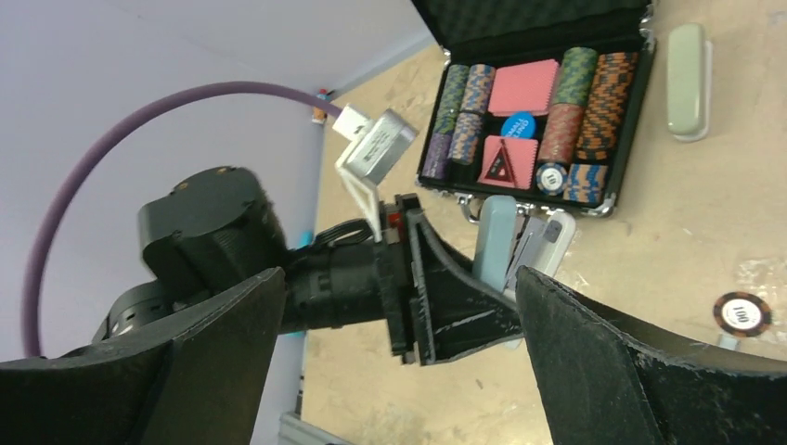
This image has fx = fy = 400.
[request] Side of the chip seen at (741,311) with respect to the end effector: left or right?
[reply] right
